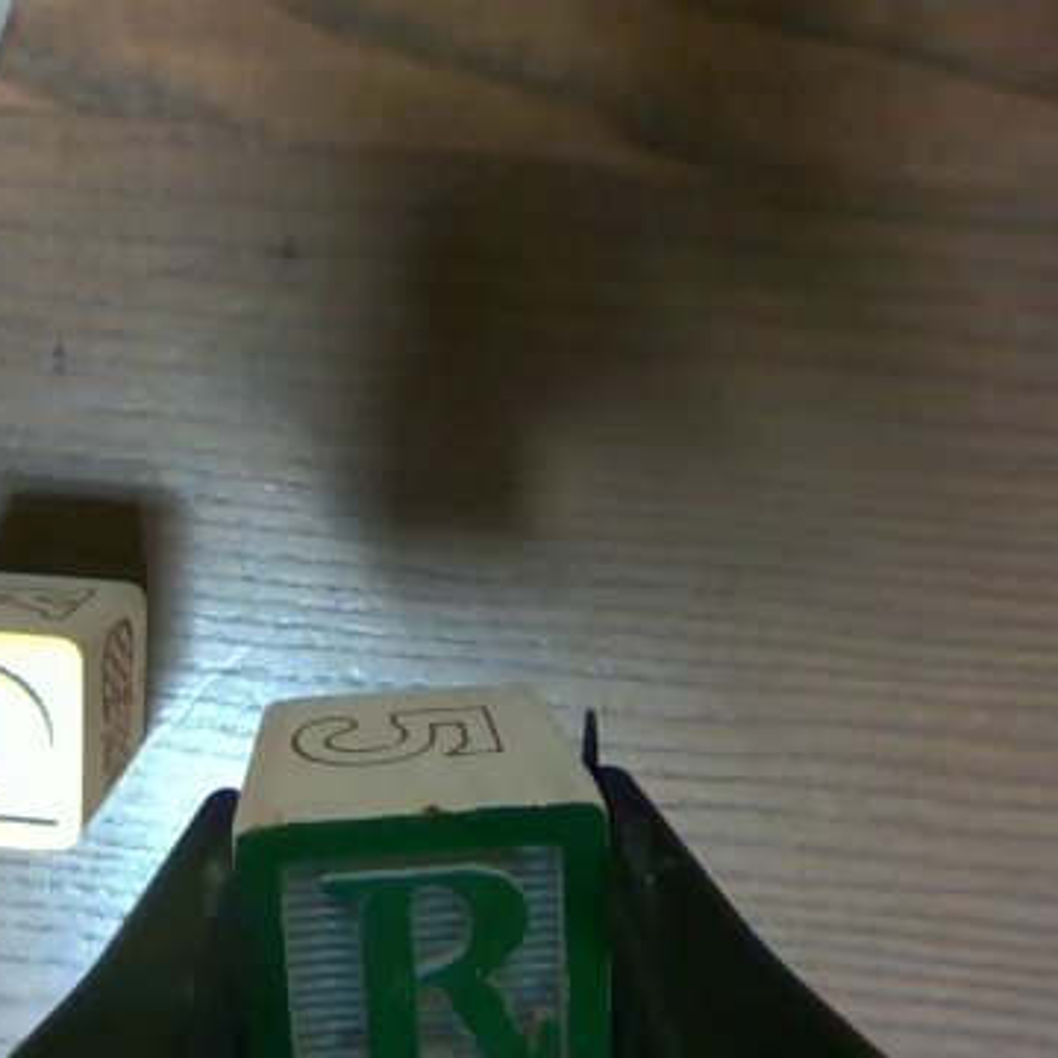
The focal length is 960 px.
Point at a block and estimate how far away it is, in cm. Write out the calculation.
Location: (421, 818)
Endpoints: (240, 877), (604, 871)
Apparent span = sqrt((604 - 240)^2 + (877 - 871)^2) = 364 px
Physical span: about 2.8 cm
Depth = focal length * physical span / apparent span = 960 * 2.8 / 364 = 7.4 cm
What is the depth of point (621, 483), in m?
0.147
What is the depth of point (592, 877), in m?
0.074
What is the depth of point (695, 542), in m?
0.148
